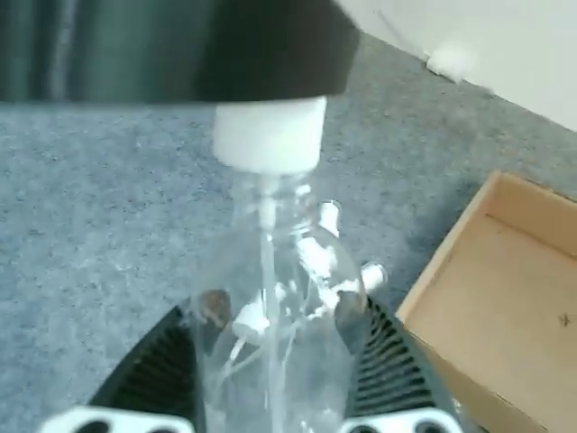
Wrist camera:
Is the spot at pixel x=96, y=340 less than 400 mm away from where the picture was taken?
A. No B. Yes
B
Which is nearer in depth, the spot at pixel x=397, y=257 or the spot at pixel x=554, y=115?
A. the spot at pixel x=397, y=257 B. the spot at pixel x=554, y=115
A
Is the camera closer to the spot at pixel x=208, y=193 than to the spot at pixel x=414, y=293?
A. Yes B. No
B
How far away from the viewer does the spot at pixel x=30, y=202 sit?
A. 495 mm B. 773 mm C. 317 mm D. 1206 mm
C
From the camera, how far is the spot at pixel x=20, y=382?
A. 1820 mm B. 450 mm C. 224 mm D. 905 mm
C
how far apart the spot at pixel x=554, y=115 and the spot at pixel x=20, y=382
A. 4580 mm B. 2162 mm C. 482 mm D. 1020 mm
C
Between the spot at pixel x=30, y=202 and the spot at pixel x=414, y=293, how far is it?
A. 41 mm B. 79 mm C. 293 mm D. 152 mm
C
